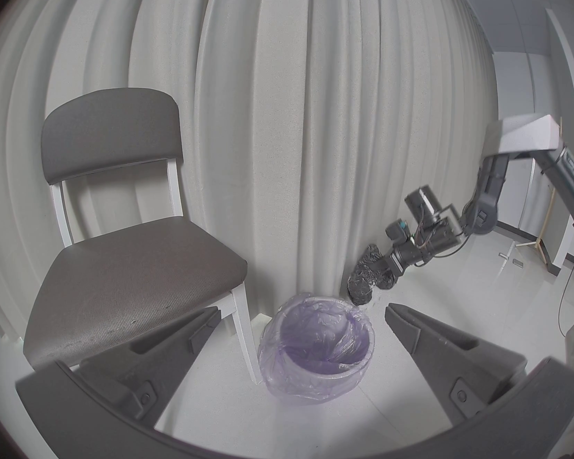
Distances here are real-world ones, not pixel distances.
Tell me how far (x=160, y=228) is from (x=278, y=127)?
381 mm

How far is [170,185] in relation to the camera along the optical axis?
46.6 cm

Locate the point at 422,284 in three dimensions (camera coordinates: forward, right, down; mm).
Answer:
(824, 755, 320)

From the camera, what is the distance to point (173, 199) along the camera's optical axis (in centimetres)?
47.8

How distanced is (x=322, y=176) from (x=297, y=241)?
0.204 meters

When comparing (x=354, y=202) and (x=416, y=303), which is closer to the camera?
(x=354, y=202)

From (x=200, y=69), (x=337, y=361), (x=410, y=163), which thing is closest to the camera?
(x=200, y=69)

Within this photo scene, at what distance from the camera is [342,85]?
14.75 inches

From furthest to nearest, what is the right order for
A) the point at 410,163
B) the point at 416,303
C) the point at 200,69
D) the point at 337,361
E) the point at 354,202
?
the point at 416,303 > the point at 410,163 > the point at 354,202 > the point at 337,361 > the point at 200,69

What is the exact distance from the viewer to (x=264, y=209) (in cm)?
50.1

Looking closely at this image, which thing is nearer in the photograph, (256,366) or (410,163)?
(256,366)

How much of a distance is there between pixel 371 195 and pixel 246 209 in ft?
1.533

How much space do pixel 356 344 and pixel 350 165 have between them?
478mm

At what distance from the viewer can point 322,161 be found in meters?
0.493

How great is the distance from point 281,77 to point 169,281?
19.10 inches

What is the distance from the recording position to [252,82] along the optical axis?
1.196 ft

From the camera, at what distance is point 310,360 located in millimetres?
322

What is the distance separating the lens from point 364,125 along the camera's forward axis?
1.515 ft

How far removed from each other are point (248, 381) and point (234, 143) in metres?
0.664

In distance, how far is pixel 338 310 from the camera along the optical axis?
461 mm

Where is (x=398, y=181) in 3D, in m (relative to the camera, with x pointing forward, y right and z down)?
(0.654, 0.469, -0.201)

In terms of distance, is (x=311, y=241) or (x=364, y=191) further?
(x=311, y=241)

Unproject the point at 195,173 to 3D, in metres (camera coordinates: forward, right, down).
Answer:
(0.361, -0.202, -0.121)
